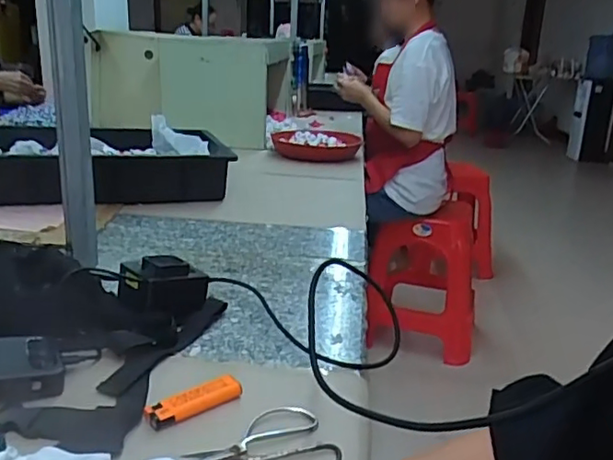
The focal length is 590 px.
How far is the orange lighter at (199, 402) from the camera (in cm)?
50.2
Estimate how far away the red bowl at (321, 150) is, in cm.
162.1
